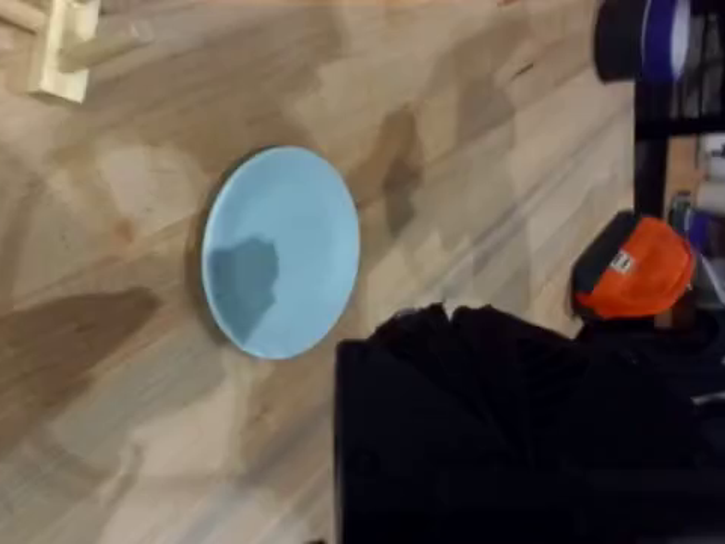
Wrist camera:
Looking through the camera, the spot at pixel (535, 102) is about 53.7 cm away.
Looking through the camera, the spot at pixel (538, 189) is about 56.7 cm away.
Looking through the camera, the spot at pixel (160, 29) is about 23.2 cm away.
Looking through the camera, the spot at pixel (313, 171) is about 30.3 cm away.
